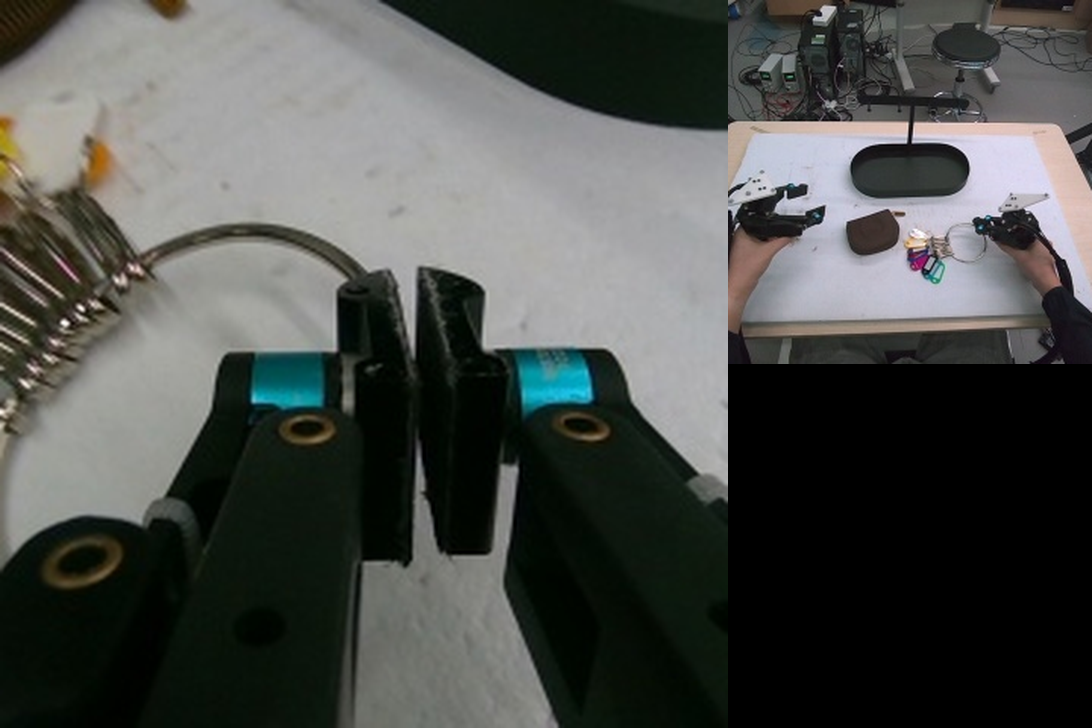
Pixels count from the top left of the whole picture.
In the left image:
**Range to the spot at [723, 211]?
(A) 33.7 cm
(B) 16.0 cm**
B

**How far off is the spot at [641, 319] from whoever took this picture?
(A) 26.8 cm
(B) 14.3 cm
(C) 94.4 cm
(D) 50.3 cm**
B

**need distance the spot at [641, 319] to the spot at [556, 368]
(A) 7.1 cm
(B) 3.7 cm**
A

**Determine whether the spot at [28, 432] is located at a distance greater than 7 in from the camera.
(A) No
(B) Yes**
A

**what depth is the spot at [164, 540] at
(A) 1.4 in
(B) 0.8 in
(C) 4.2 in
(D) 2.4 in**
D

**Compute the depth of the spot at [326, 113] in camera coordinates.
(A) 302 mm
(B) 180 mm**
B

